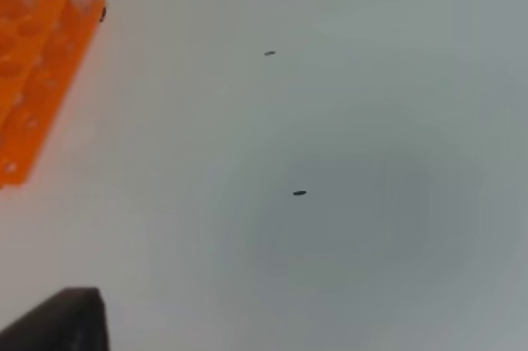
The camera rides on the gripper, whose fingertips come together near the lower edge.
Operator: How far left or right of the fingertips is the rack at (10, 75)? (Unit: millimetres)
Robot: Left: 205 millimetres.
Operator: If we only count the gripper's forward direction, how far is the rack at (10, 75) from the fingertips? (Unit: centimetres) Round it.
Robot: 35 centimetres.
